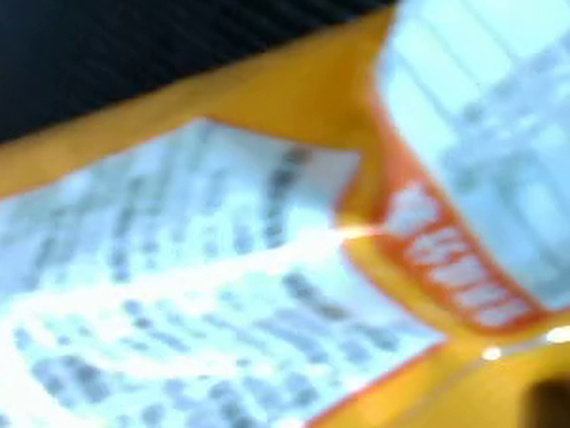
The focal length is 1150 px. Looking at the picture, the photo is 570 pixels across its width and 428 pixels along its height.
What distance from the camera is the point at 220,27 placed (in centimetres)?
21.3

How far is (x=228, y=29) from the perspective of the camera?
212mm

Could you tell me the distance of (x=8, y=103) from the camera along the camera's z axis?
0.23 m

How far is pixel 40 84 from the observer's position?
22.8cm

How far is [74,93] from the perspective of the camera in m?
0.23

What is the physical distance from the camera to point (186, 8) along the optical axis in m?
0.21

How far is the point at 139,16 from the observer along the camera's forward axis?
0.22m

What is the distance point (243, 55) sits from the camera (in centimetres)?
21.2
